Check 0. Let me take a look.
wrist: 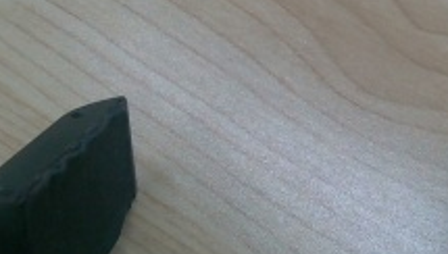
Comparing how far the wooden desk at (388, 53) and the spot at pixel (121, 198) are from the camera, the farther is the wooden desk at (388, 53).
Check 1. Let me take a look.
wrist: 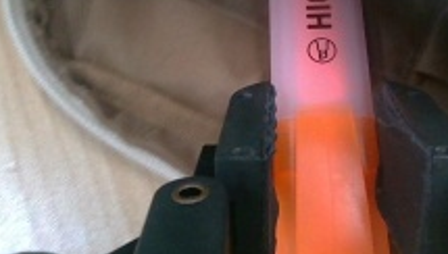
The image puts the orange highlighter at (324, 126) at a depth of 3.4 inches.
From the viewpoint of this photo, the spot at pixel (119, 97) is 5.2 inches away.
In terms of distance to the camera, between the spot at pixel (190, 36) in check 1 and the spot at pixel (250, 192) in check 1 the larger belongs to the spot at pixel (190, 36) in check 1.
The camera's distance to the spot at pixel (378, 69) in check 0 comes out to 4.4 inches.
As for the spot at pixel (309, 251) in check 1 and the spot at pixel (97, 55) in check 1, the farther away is the spot at pixel (97, 55) in check 1.
